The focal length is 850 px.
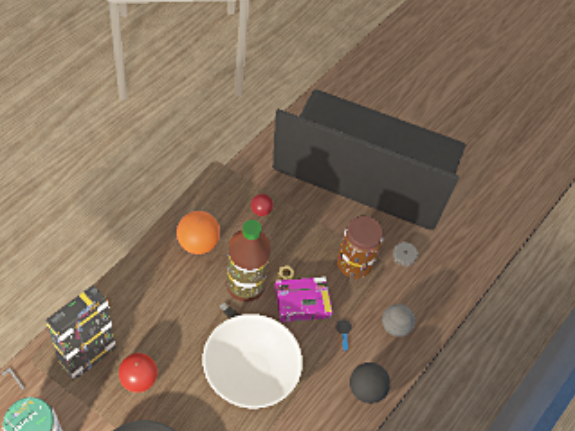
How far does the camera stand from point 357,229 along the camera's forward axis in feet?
4.86

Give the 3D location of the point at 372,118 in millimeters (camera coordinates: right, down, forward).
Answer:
(173, -200, 1757)

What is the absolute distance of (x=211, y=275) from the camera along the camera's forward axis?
154.0 centimetres

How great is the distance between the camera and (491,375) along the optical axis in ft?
7.72

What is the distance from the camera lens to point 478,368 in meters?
2.36

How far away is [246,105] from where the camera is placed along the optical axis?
9.119 feet

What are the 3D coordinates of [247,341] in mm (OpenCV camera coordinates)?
(-69, 216, 1468)

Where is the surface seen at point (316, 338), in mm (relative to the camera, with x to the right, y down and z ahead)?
(49, 213, 1494)

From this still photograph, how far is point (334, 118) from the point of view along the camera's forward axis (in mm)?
1748

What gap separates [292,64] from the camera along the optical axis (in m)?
2.90

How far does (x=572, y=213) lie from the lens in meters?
2.67

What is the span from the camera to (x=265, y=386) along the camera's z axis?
1.43 meters

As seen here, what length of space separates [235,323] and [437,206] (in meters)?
0.42

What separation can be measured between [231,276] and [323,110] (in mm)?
464
